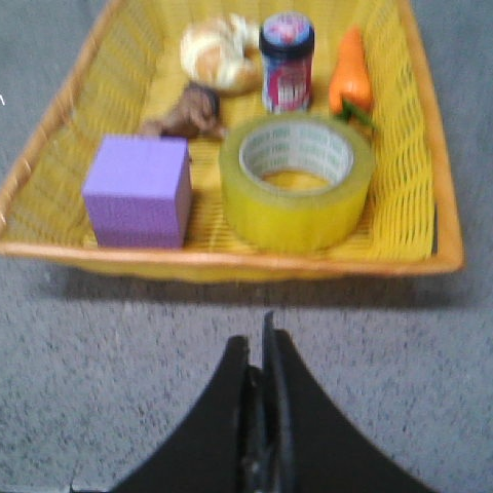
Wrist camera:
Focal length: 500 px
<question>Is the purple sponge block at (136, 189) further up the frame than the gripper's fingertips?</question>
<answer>yes</answer>
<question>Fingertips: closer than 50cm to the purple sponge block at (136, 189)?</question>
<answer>yes</answer>
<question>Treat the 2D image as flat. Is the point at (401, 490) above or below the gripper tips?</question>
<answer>below</answer>
